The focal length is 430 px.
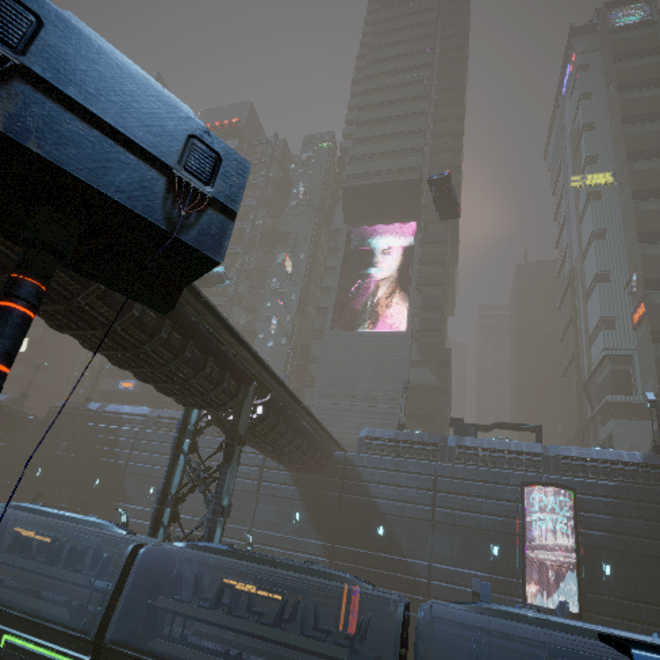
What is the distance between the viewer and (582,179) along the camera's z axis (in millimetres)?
62258

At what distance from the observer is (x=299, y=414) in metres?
23.5

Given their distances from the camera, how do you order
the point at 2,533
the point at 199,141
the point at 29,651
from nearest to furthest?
the point at 199,141 < the point at 29,651 < the point at 2,533

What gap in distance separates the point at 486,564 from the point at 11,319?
2806cm

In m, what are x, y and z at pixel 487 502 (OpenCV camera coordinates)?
(9.39, 10.48, 26.14)

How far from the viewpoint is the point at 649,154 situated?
55.3 m

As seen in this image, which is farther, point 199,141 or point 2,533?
point 2,533

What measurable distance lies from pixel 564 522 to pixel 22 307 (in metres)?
28.9

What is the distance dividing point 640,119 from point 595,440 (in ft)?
130

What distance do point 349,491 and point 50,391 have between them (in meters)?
55.1

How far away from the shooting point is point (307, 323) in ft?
199

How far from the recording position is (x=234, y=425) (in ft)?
58.2

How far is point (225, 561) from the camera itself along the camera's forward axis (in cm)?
2794

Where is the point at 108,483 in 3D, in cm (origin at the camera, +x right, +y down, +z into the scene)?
(-1818, 1258, 3324)

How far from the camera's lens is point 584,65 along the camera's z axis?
69.1 metres

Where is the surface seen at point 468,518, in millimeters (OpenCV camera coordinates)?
(8241, 11434, 25944)

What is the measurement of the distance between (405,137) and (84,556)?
54.2 meters

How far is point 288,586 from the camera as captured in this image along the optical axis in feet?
42.1

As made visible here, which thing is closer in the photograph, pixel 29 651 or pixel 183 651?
pixel 183 651

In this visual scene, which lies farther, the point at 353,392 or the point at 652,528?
the point at 353,392

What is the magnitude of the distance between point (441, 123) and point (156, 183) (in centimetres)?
6777

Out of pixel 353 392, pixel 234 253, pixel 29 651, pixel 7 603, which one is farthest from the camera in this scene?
pixel 234 253

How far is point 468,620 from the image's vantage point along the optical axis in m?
23.5
